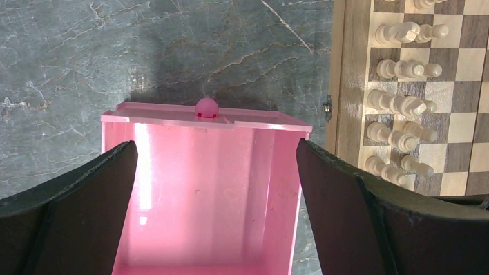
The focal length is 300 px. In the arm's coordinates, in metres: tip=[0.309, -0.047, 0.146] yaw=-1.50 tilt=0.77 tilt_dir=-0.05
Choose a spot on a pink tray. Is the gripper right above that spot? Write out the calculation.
Pink tray: at (210, 224)
Where the gripper would land: (207, 126)
Error right in the picture: about 0.007 m
Error up in the picture: about -0.112 m
Picture right, in the arm's axes = (cos(yaw), sin(yaw)) = (cos(-1.50), sin(-1.50)) = (0.071, -0.997)
Picture up, in the arm's axes = (-sin(yaw), cos(yaw)) = (0.997, 0.071)
Move = error right * picture right + error up * picture up = 0.007 * (0.071, -0.997) + (-0.112) * (0.997, 0.071) = (-0.111, -0.015) m
New position = tip + move = (0.309, -0.047) + (-0.111, -0.015) = (0.198, -0.062) m
Distance to move = sqrt((-0.111)^2 + (-0.015)^2) = 0.112 m
Lined up (within 0.02 m)? 0.112 >= 0.02, so no
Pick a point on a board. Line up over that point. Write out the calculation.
Board: at (466, 154)
Where the gripper would land: (207, 126)
Error right in the picture: about 0.265 m
Error up in the picture: about -0.044 m
Picture right, in the arm's axes = (cos(yaw), sin(yaw)) = (cos(-1.50), sin(-1.50)) = (0.071, -0.997)
Picture up, in the arm's axes = (-sin(yaw), cos(yaw)) = (0.997, 0.071)
Move = error right * picture right + error up * picture up = 0.265 * (0.071, -0.997) + (-0.044) * (0.997, 0.071) = (-0.025, -0.267) m
New position = tip + move = (0.309, -0.047) + (-0.025, -0.267) = (0.284, -0.314) m
Distance to move = sqrt((-0.025)^2 + (-0.267)^2) = 0.268 m
Lined up before moving (within 0.02 m)? 0.268 >= 0.02, so no
